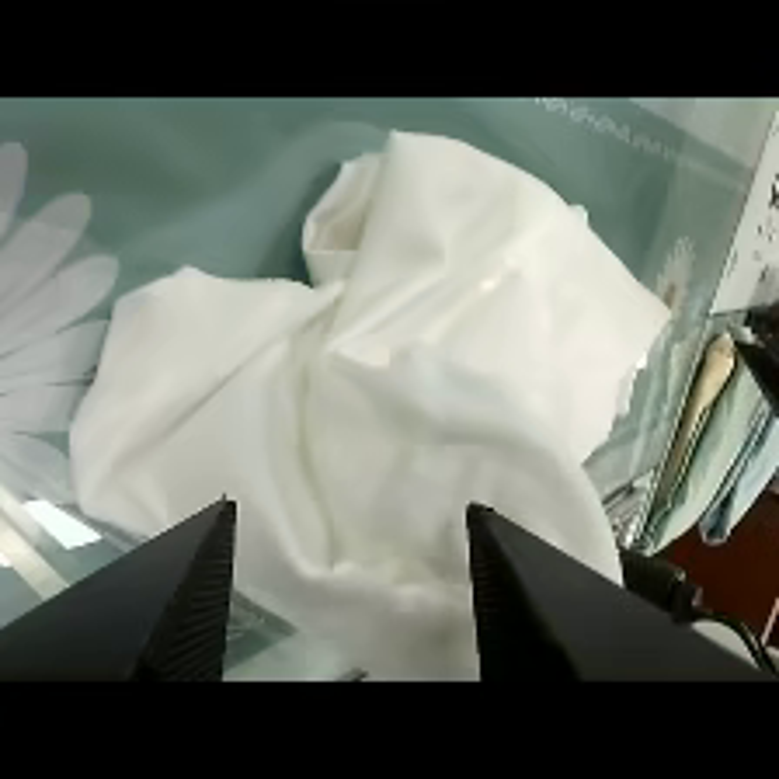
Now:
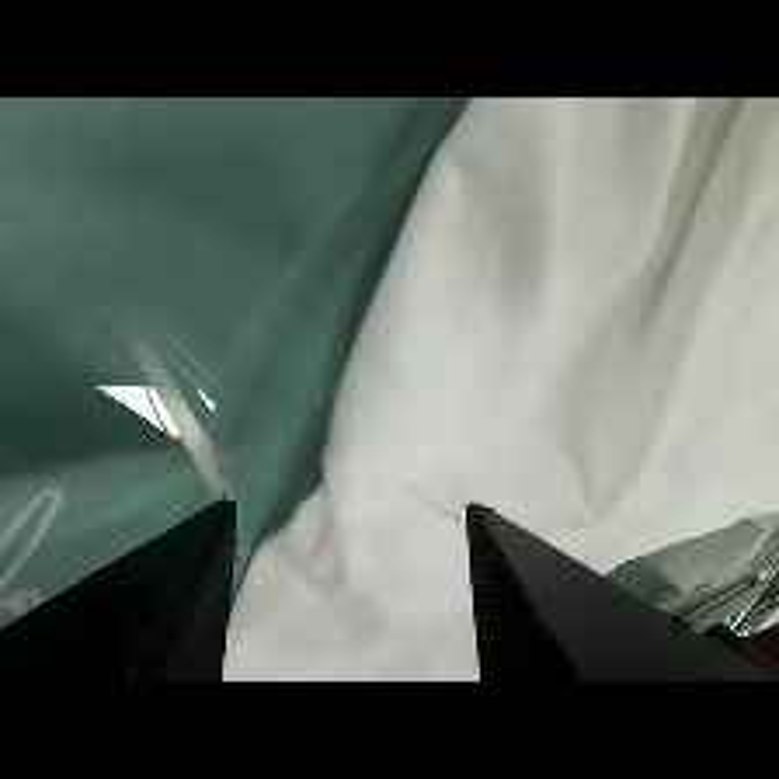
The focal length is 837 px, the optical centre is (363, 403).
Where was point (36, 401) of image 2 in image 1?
out of view
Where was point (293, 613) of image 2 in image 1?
out of view
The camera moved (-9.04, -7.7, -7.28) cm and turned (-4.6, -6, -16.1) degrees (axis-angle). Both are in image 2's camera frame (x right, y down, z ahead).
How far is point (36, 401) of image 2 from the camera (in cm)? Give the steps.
Same point in image 1: out of view, so can't triangulate
Estimated depth ≈ 14.7 cm
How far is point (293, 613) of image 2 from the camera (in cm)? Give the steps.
Same point in image 1: out of view, so can't triangulate
Estimated depth ≈ 25.0 cm
